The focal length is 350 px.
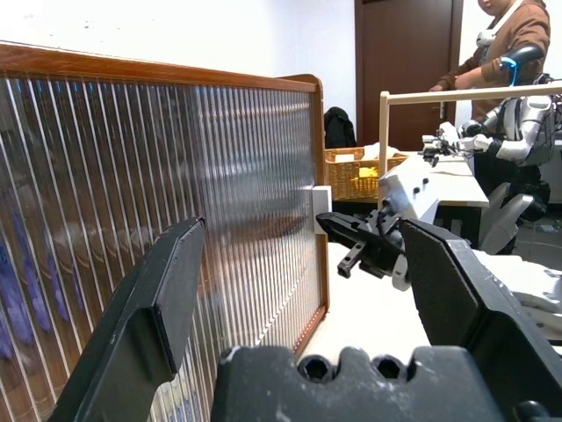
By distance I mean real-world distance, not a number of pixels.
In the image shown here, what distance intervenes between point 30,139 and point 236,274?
18.0cm

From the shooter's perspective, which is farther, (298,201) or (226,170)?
(298,201)

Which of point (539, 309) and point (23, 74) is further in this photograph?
point (539, 309)

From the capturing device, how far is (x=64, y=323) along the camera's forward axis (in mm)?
162

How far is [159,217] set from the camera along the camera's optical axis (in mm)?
212

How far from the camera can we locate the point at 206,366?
258 mm

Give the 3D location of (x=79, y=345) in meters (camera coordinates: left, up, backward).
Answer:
(0.099, -0.066, -0.170)

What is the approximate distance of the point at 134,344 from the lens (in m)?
0.068

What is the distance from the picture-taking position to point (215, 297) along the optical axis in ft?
0.865

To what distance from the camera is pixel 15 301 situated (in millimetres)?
144

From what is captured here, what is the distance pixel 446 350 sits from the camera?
61 mm

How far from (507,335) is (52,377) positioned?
183mm

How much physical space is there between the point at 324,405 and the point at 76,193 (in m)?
0.157

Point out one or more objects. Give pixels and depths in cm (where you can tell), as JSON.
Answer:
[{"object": "wicker basket", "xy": [356, 172], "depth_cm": 111.2}, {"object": "person", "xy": [519, 35]}]

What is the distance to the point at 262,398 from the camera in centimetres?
5.4

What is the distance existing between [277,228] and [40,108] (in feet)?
0.778

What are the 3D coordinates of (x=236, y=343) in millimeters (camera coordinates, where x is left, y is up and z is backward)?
(37, -111, -292)

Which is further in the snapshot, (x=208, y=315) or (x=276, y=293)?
(x=276, y=293)
